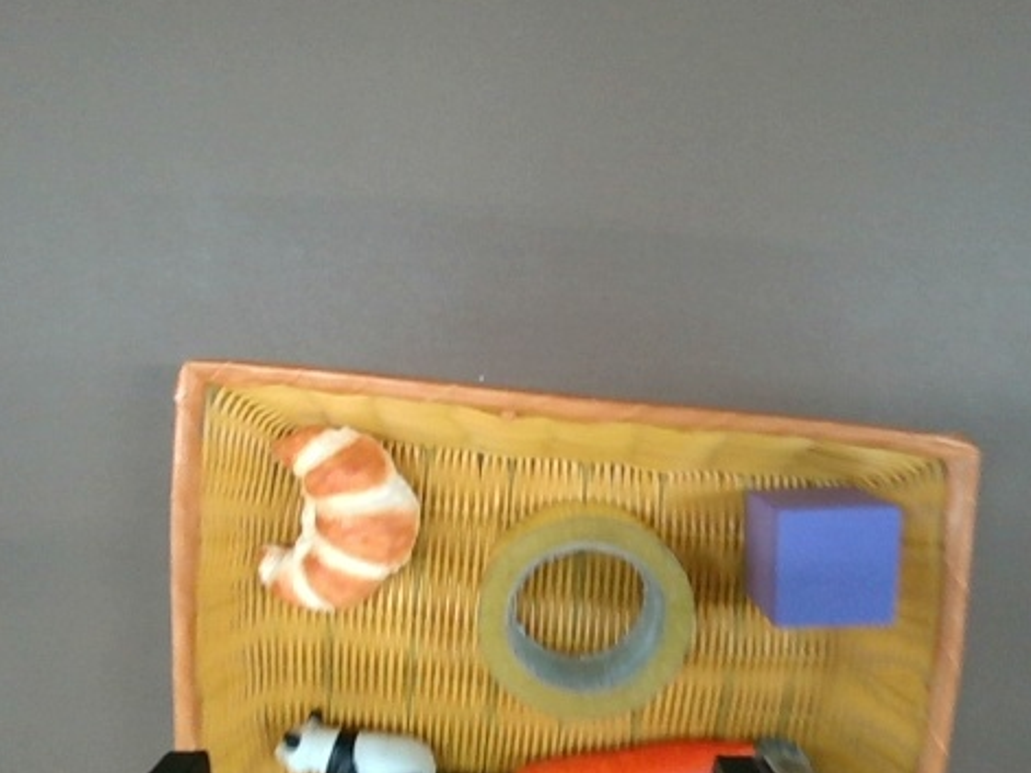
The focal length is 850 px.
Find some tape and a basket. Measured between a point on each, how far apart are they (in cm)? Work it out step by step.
Tape: at (611, 682), depth ≈ 45.4 cm
Basket: at (865, 695), depth ≈ 47.6 cm
Gap across the image ≈ 14.6 cm
Depth gap = 47.6 - 45.4 = 2.2 cm
Distance = √(gap across the image² + depth gap²) = √(14.6² + 2.2²) = 14.8 cm
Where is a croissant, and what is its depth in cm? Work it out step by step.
Position in the image: (360, 524)
Edges: (330, 609), (354, 429)
Size in pixels = √((354 - 330)² + (609 - 429)²) = 182 px
True size ≈ 9.6 cm
Depth = focal length · true size / size in pixels = 850 · 9.6 / 182 = 44.8 cm
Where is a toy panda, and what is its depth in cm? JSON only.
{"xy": [360, 760], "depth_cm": 47.3}
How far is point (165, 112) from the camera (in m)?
0.451
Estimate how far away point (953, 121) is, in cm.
45.1
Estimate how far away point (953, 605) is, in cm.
42.2
